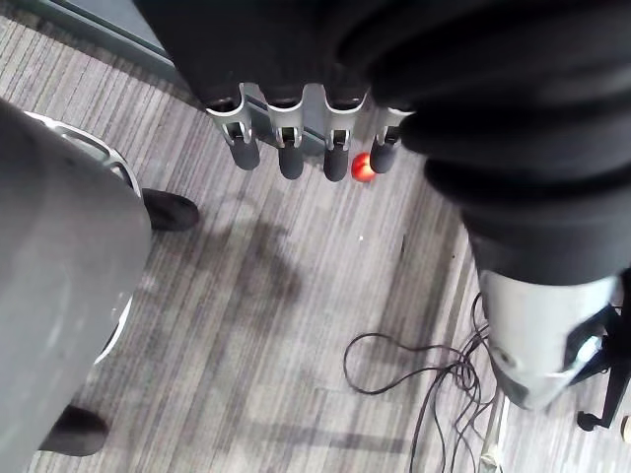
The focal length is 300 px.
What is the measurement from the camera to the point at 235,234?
1.937 feet

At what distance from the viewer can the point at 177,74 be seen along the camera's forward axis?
0.468 m

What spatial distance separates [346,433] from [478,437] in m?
0.396

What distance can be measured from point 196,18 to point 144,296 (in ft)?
1.873

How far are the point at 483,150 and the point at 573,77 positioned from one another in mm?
17

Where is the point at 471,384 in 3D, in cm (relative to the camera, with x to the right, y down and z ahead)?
(38.6, 36.8, 79.0)

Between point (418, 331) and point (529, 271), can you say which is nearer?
point (529, 271)

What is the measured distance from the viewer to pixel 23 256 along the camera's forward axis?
0.434ft

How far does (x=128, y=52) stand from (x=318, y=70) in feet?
1.815

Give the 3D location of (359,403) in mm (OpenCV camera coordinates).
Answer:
(78, 356, 673)

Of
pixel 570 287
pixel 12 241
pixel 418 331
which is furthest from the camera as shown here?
pixel 418 331

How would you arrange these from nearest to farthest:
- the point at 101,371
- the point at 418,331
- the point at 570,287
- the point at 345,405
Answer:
the point at 570,287
the point at 101,371
the point at 345,405
the point at 418,331

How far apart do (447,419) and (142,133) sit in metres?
0.929

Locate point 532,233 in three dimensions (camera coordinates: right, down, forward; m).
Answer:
(0.048, -0.003, 0.070)

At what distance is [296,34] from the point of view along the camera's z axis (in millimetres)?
67

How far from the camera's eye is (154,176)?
542 mm

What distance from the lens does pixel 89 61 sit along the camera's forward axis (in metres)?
0.506

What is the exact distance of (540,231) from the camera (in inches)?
2.69

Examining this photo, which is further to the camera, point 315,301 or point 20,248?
point 315,301

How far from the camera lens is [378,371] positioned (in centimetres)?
69.2

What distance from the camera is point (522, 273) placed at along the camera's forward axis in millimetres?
82

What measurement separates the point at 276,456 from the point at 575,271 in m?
0.694

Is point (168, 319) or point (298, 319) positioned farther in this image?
point (298, 319)
